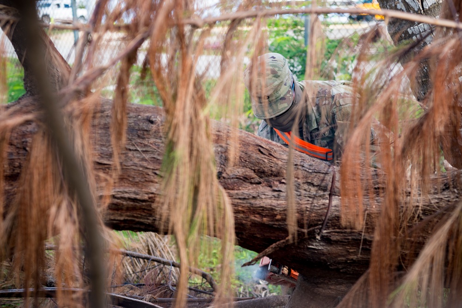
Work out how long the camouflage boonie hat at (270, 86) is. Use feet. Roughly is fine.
1 ft
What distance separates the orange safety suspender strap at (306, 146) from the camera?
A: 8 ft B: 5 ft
A
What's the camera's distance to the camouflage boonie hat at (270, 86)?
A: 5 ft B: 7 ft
B
